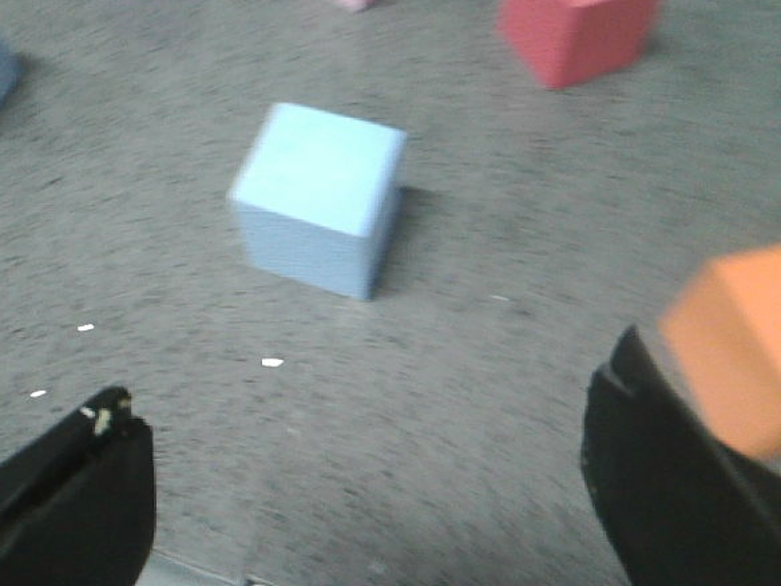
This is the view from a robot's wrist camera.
the orange cube at (722, 324) depth along approach from the gripper tips: 13.7 centimetres
end effector lateral offset to the orange cube at (722, 324): 14.2 centimetres right
distance, fingertips to the block at (316, 191): 17.2 centimetres
